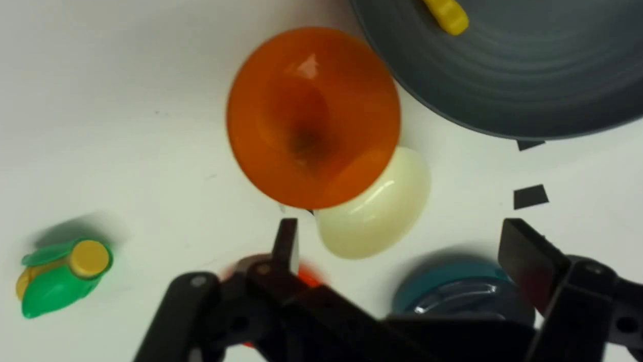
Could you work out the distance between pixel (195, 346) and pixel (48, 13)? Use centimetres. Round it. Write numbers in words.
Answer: twenty-two centimetres
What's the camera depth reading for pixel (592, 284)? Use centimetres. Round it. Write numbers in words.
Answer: ten centimetres
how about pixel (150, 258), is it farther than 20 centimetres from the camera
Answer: yep
